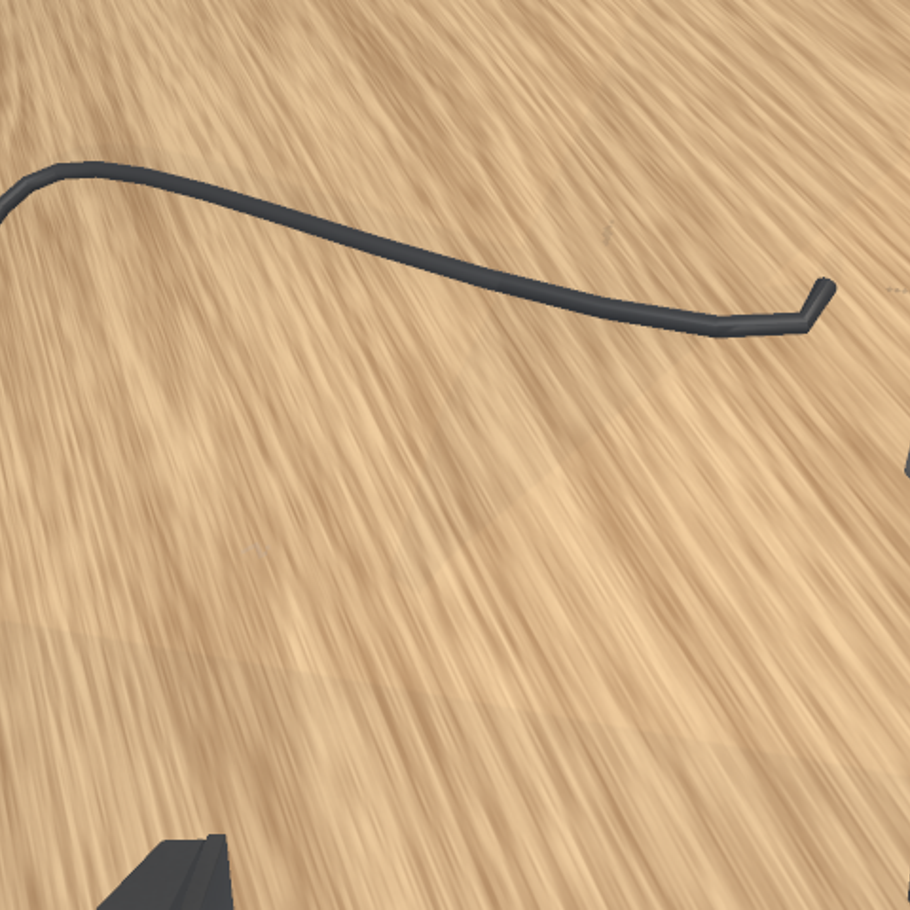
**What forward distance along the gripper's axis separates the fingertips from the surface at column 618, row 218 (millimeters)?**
83 mm

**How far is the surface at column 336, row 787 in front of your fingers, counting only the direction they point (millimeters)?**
25 mm

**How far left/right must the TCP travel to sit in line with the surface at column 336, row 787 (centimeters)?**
left 2.8 cm

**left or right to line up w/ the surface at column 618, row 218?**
right

